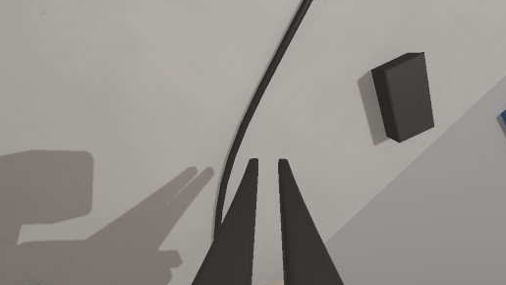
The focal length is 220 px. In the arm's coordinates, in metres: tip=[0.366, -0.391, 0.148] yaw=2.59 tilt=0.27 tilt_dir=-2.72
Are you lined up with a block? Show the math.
Block: pixel (404, 96)
Going straight down, the gripper lands at: (255, 127)
Offset right in the image ≈ 0.094 m
Offset up in the image ≈ 0.021 m
Image right, in the arm's axes = (cos(yaw), sin(yaw)) = (cos(2.59), sin(2.59)) = (-0.852, 0.524)
Image up, in the arm's axes = (-sin(yaw), cos(yaw)) = (-0.524, -0.852)
Move = offset right × image right + offset up × image up = 0.094 × (-0.852, 0.524) + 0.021 × (-0.524, -0.852) = (-0.091, 0.031) m
Goal = tip + move = (0.366, -0.391) + (-0.091, 0.031) = (0.275, -0.360) m
Length of the move = √((-0.091)² + 0.031²) = 0.096 m
Lined up (within 0.02 m)? 0.096 ≥ 0.02, so no
